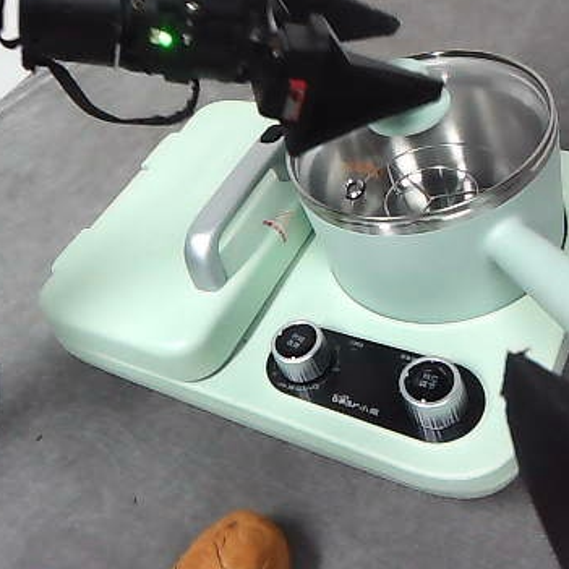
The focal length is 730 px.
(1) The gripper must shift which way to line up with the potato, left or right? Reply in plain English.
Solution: The answer is left.
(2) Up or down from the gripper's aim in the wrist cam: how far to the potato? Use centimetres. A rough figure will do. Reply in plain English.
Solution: 24 centimeters down in the wrist view.
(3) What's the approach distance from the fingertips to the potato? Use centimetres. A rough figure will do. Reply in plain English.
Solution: 19 centimeters in the pointing direction.
